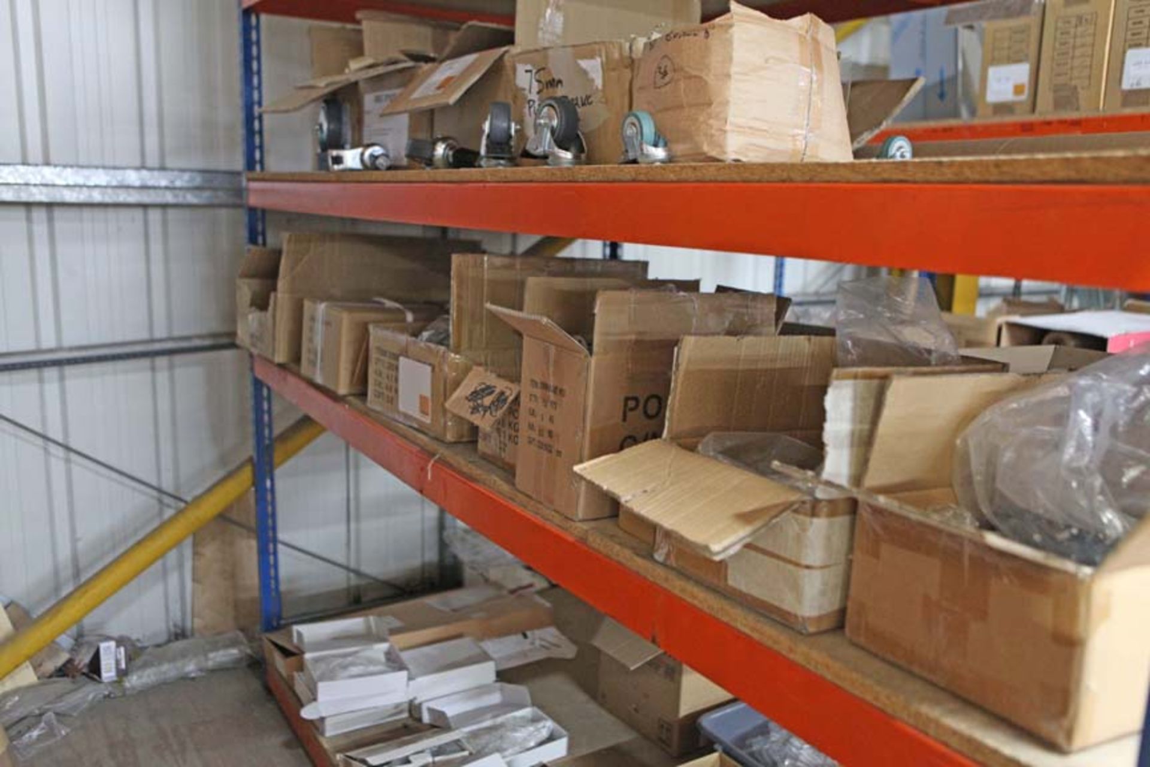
1. Check whether the cardboard box located at x=610, y=382 measures more than 0.5 meters from side to side.
A: No
B: Yes
A
2. Which is nearer to the camera, would you say: the plastic bag located at x=187, y=660 or the cardboard box flap located at x=690, y=495?
A: the cardboard box flap
B: the plastic bag
A
3. How long is the cardboard box located at x=610, y=382, as best you can tell?
A: 0.47 meters
B: 1.47 meters
C: 0.83 meters
A
